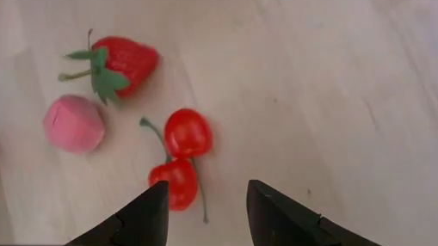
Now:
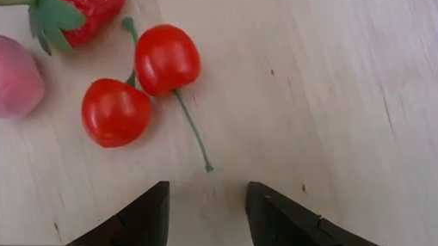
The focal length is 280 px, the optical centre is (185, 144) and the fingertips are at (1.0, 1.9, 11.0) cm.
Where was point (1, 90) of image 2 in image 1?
[76, 135]
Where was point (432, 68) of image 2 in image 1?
[412, 85]
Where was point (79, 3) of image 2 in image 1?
[125, 71]
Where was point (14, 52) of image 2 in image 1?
[84, 106]
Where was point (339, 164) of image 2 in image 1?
[337, 169]
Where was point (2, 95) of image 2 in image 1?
[77, 139]
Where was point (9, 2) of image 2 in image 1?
[80, 74]
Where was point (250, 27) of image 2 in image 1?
[256, 69]
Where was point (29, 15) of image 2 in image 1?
[92, 79]
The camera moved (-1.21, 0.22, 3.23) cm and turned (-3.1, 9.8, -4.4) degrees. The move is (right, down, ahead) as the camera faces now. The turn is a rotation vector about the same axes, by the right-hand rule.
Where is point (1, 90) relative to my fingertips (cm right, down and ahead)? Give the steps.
Same point in image 1: (76, 135)
Lens distortion: small, but the shift is too small to rely on once the turn is undone
Depth by eye ≈ 9.9 cm
Right of the camera = (x - centre x) × depth / focal length = (1 - 185) × 9.9 / 280 = -6.5 cm
Down from the camera = (y - centre y) × depth / focal length = (90 - 144) × 9.9 / 280 = -1.9 cm
Offset = (right, down, depth) - fingertips = (-6.5, -1.9, 9.9) - (1.0, 1.9, 11.0) = (-7.5, -3.8, -1.1) cm
Between the fingers? no
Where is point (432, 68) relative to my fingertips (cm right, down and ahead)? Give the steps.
Same point in image 1: (412, 85)
Lens distortion: small
Without the rotation = (412, 85) rotated by (3.1, -9.8, 4.4) degrees = (347, 91)
Disparity in x = 347 - 432 = -85 px
Pixels from centre = 347 - 185 = 162 px
Depth = (focal length × move right - pixels from centre × move ahead) / disparity = (280 × (-1.21) - 162 × 3.23) / (-85) = (-338.8 - 523.26) / (-85) = -862.06 / (-85) = 10.1 cm
Right of the camera ≈ 9.1 cm
Down from the camera ≈ -2.8 cm
Offset = (right, down, depth) - fingertips = (9.1, -2.8, 10.1) - (1.0, 1.9, 11.0) = (8.1, -4.7, -0.9) cm
Between the fingers? no
